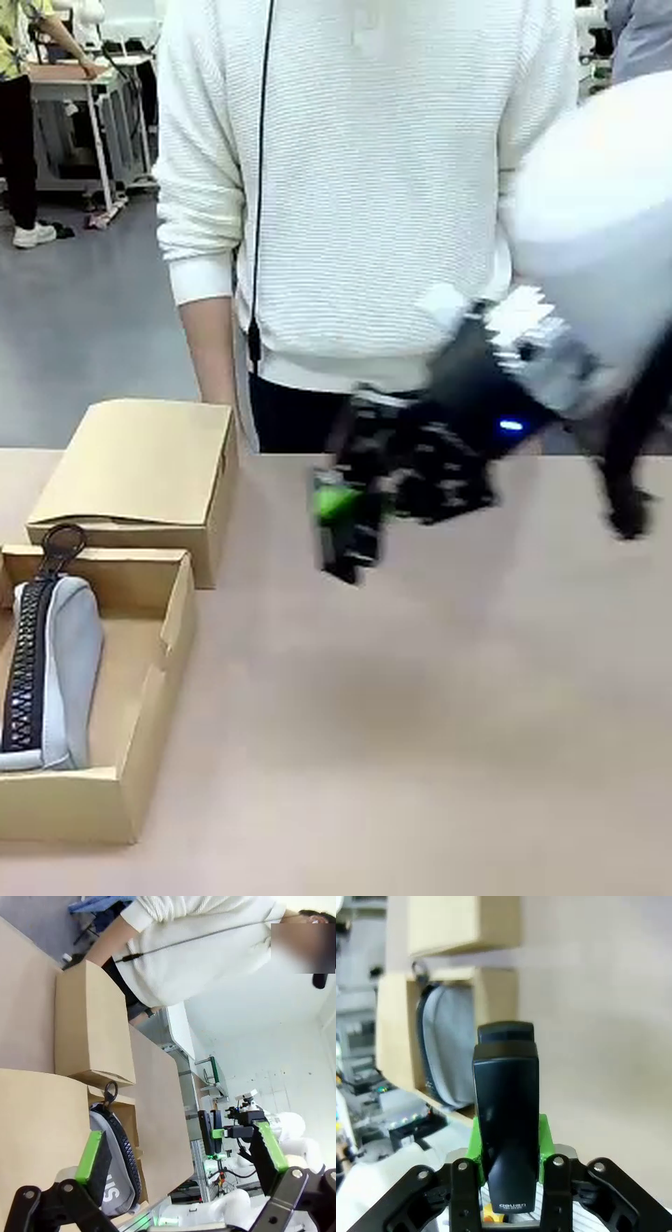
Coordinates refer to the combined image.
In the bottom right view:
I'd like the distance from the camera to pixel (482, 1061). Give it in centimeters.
about 10.1 centimeters
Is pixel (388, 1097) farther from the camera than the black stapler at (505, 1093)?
yes
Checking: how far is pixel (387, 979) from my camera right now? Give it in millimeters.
about 479 millimeters
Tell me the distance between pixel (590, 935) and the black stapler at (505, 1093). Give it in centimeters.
about 27.4 centimeters
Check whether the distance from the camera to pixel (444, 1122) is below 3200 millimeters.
yes
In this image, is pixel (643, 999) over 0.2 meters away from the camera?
yes
